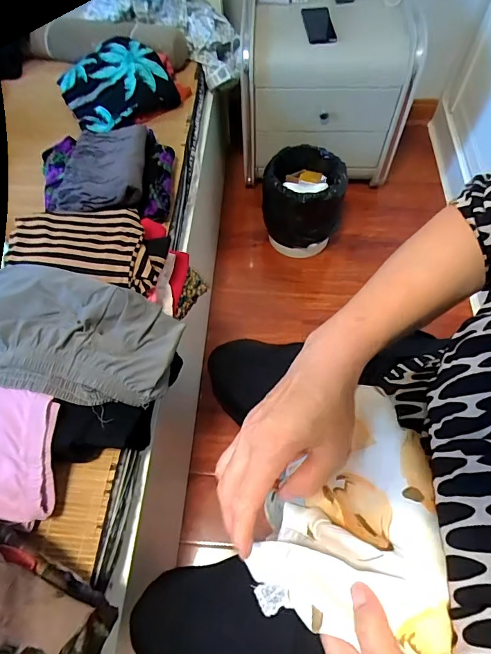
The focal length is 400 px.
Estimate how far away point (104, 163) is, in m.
0.788
